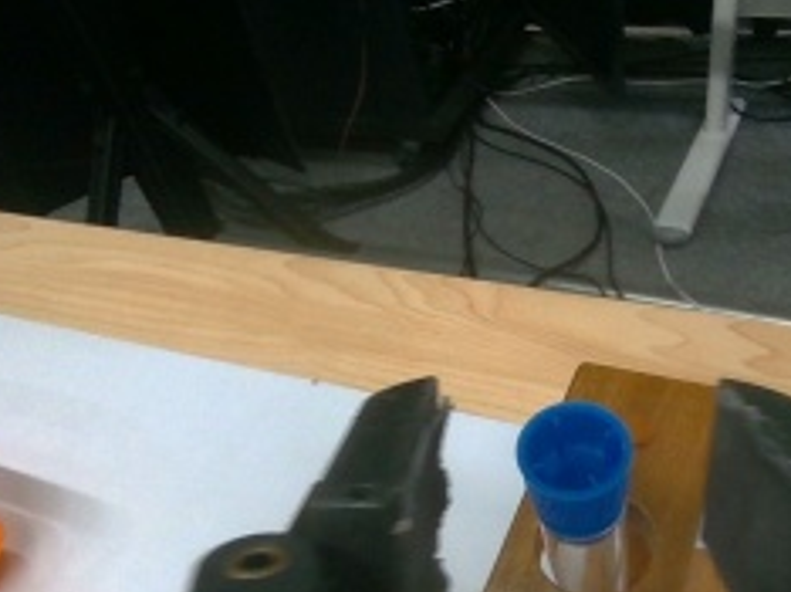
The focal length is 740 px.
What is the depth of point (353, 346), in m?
0.35
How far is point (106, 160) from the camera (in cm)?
134.1
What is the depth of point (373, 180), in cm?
156.4
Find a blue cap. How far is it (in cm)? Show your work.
Position in the image: (576, 441)
Edge pixels: (574, 404), (574, 539)
Apparent size = 539 - 404 = 135 px
True size: about 2.0 cm
Depth = focal length * true size / apparent size = 740 * 2.0 / 135 = 11.0 cm
